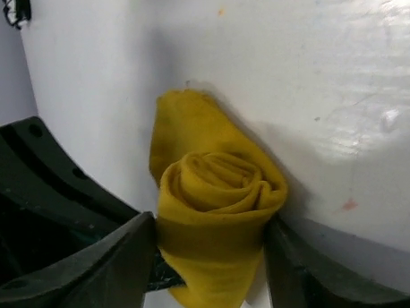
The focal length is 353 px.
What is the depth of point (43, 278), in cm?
8.0
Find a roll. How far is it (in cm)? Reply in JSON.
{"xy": [215, 202], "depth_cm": 13.5}
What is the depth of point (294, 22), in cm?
11.5
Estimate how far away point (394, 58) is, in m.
0.092
